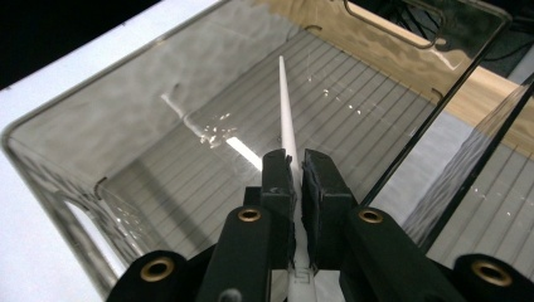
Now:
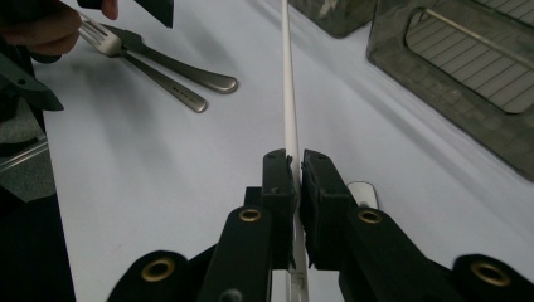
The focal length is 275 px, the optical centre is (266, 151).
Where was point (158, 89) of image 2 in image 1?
out of view
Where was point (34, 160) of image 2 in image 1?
out of view
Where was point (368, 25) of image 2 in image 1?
out of view
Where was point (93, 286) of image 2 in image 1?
out of view
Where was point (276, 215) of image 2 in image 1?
on the gripper
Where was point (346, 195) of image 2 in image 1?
on the gripper
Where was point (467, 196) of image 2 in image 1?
out of view
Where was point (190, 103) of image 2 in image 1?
out of view
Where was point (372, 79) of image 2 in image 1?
out of view
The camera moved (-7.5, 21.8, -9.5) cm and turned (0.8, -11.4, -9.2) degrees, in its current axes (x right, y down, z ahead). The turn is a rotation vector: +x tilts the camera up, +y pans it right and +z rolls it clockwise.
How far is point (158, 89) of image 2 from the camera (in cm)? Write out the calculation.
In image 1: out of view, so can't triangulate
Depth by eye ≈ 24.9 cm
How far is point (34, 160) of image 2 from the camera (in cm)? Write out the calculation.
In image 1: out of view, so can't triangulate
Depth by eye ≈ 102.4 cm
